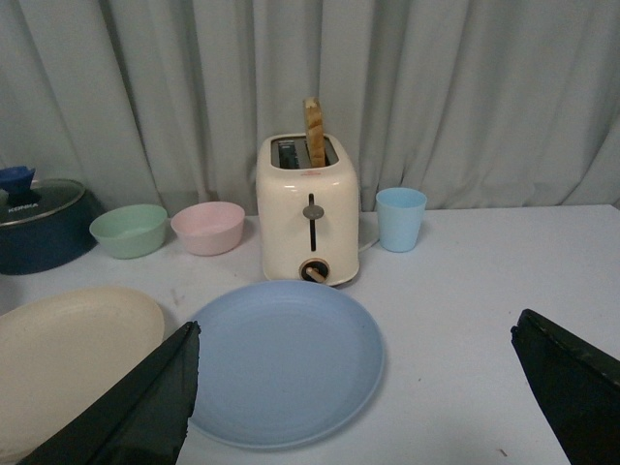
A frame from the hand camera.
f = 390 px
farther object (point (26, 29) | point (36, 395)) - Point (26, 29)
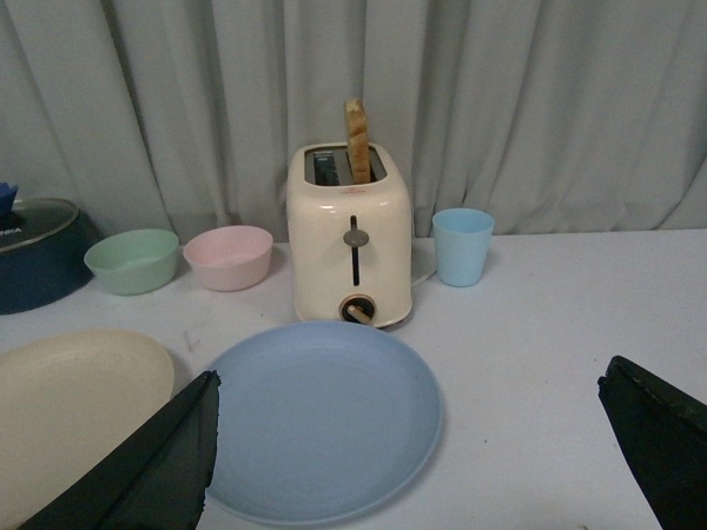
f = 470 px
farther object (point (681, 107) | point (224, 8)) - Point (681, 107)
